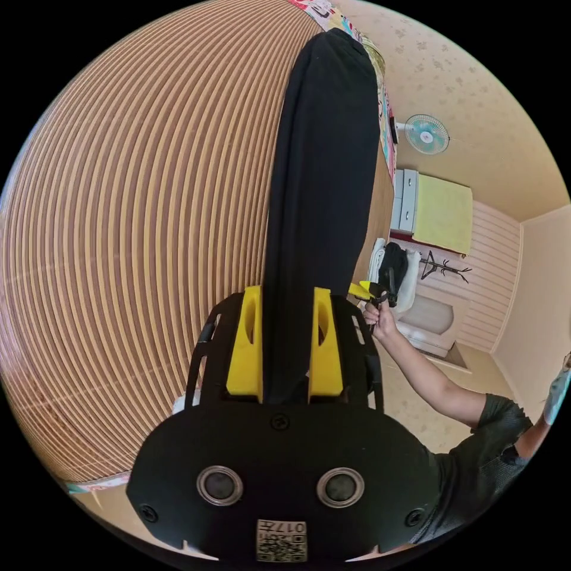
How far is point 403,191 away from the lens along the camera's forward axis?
1824 millimetres

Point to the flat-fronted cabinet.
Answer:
[440,214]

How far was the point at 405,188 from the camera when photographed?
179.0 cm

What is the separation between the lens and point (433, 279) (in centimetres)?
216.6

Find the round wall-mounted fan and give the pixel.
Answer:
(426, 134)

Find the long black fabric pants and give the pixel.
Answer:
[321, 196]
